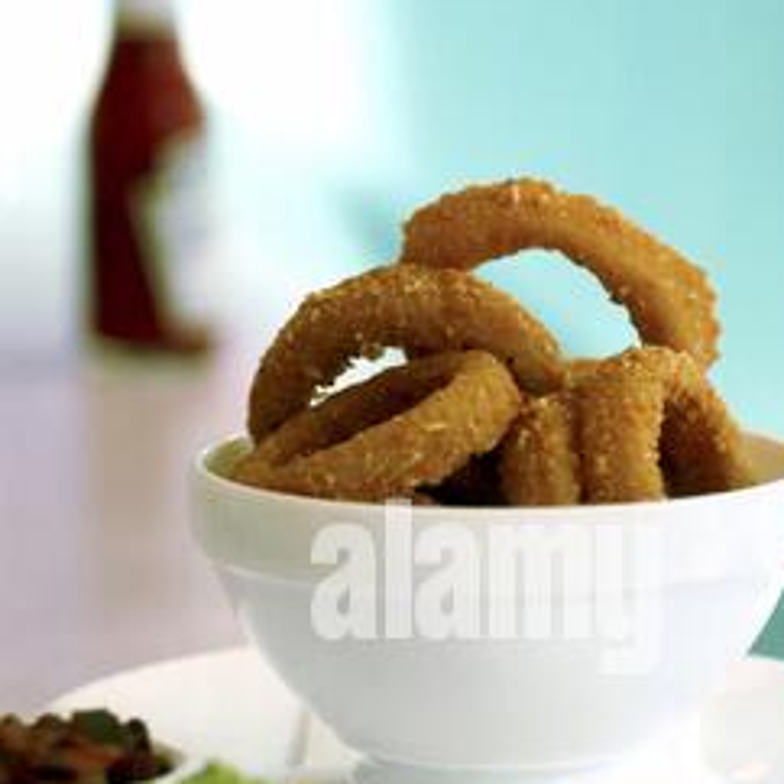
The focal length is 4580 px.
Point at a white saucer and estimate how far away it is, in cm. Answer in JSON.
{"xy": [733, 740], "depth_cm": 112.8}
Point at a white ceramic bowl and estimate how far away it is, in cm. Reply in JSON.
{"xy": [503, 620], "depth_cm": 101.7}
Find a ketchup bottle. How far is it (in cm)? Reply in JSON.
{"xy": [147, 163], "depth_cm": 186.9}
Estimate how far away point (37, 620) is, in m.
1.37
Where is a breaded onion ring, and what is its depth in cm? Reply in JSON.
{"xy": [581, 241], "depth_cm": 107.5}
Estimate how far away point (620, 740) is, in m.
1.05
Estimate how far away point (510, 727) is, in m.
1.04
